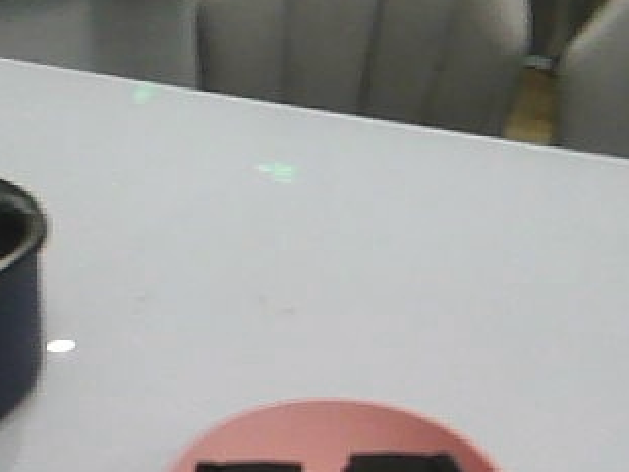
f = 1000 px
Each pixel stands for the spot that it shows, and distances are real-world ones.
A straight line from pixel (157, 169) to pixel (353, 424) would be 46 cm long.
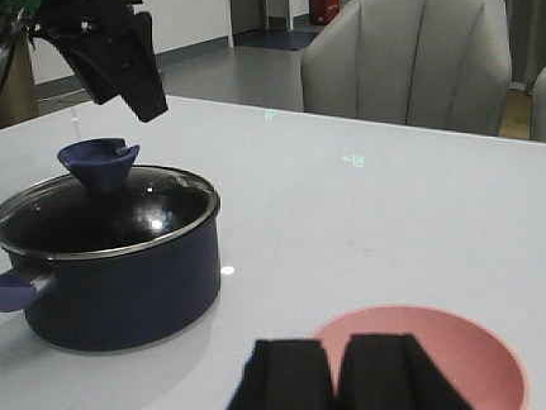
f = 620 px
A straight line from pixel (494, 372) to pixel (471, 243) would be 26 cm long.
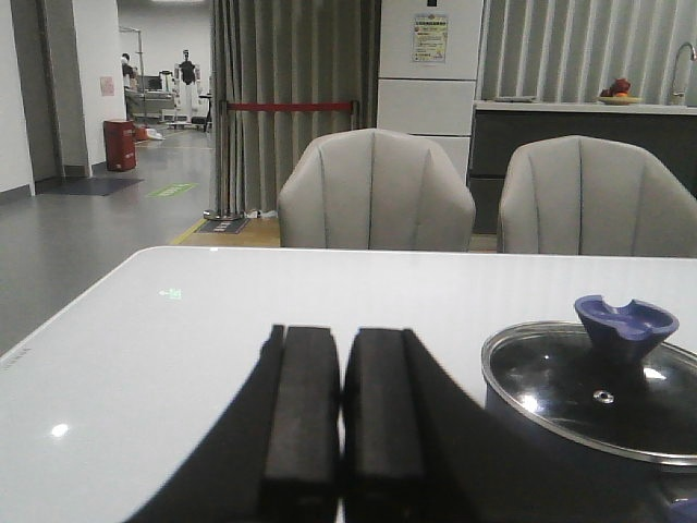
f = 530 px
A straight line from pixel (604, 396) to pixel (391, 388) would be 28 cm long.
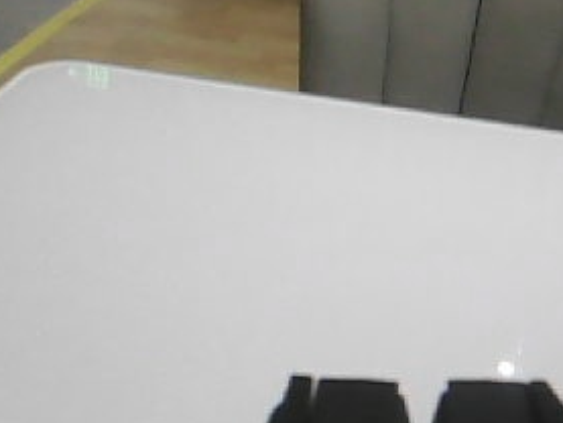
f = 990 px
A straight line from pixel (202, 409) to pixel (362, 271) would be 17 cm long.
